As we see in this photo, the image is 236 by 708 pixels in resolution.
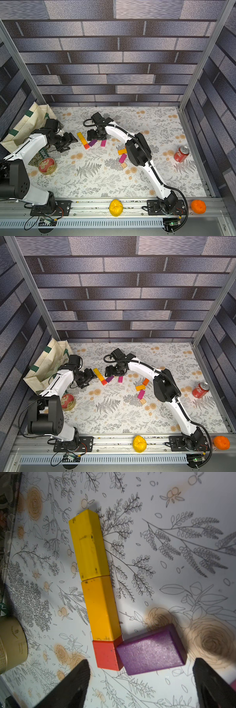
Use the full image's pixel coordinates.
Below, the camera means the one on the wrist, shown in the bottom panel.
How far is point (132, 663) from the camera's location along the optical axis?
0.405ft

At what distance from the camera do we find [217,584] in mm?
86

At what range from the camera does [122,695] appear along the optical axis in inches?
6.21

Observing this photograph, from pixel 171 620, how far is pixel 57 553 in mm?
167

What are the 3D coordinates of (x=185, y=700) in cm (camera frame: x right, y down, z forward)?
(6.2, 9.5, 11.2)

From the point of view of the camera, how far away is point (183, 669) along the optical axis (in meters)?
0.109

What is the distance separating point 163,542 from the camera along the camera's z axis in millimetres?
106

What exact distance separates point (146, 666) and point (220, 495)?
0.446 feet

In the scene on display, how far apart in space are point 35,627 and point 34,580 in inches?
3.14

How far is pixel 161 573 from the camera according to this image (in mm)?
110

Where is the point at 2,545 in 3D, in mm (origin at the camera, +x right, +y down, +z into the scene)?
(-188, -69, 258)

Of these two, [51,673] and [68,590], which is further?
[51,673]

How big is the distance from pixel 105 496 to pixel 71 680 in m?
0.145

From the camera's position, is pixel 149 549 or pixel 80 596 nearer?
pixel 149 549

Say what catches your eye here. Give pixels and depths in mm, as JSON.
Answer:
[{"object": "gold tin", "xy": [1, 645], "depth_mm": 258}, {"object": "purple block", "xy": [152, 651], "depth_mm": 109}]

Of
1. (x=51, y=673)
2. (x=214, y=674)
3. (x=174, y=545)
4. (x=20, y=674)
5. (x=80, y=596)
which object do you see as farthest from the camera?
(x=20, y=674)

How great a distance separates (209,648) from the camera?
94 mm

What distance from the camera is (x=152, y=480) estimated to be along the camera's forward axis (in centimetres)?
10.5
